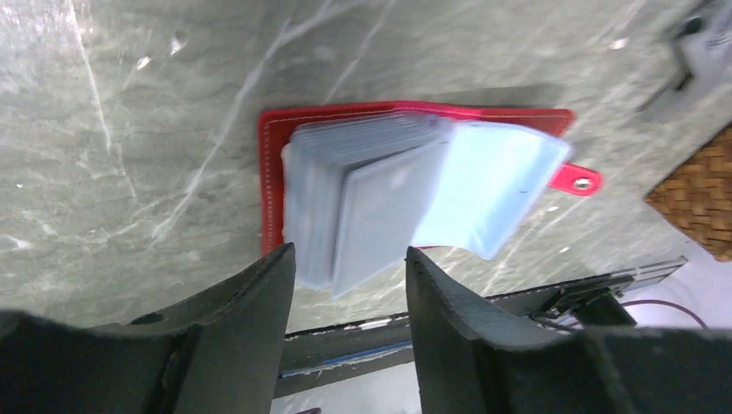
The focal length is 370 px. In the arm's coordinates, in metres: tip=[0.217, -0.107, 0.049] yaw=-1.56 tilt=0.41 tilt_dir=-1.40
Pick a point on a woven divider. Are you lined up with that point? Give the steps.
Woven divider: at (692, 196)
Where the gripper would land: (336, 225)
Gap right in the picture ≈ 0.330 m
Gap up in the picture ≈ -0.111 m (as if seen from straight overhead; perspective puts the point's pixel above the landing spot)
Picture right, in the arm's axes = (cos(yaw), sin(yaw)) = (cos(-1.56), sin(-1.56)) = (0.011, -1.000)
Picture up, in the arm's axes = (-sin(yaw), cos(yaw)) = (1.000, 0.011)
Move = gap right · picture right + gap up · picture up = 0.330 · (0.011, -1.000) + (-0.111) · (1.000, 0.011) = (-0.107, -0.331) m
Target = tip + move = (0.217, -0.107) + (-0.107, -0.331) = (0.110, -0.438) m
Length of the move = √((-0.107)² + (-0.331)²) = 0.348 m
Lined up (within 0.02 m)? 0.348 ≥ 0.02, so no
